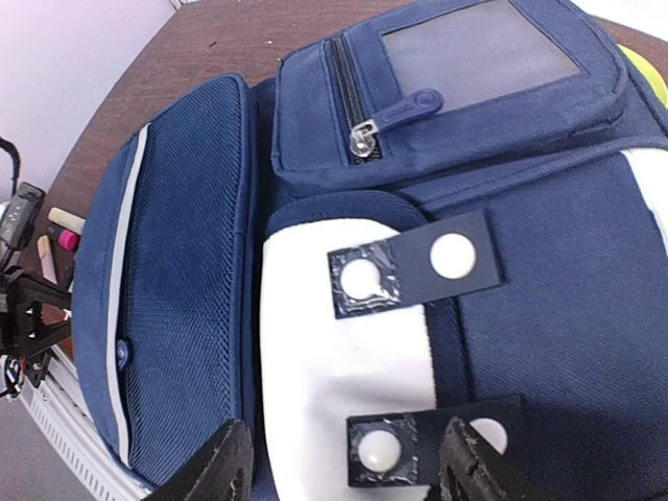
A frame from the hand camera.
Query: Can you tell me which is farther away, the spot at pixel [57, 154] or the spot at pixel [470, 188]?
1: the spot at pixel [57, 154]
2: the spot at pixel [470, 188]
Result: 1
Query: For this image, determine the depth of the spot at pixel [229, 354].
1: 0.453 metres
2: 0.241 metres
3: 0.128 metres
Result: 3
Query: Estimate the true distance between the spot at pixel [249, 386] and the spot at pixel [57, 154].
1: 0.691 metres
2: 0.315 metres
3: 1.516 metres
Result: 1
Query: Can you estimate how far the spot at pixel [370, 427] is from the spot at pixel [218, 416]?
1: 0.063 metres
2: 0.129 metres
3: 0.551 metres
4: 0.267 metres
Result: 1
Query: Determine the distance from the spot at pixel [470, 188] to the spot at pixel [229, 354].
1: 0.178 metres
2: 0.112 metres
Result: 2
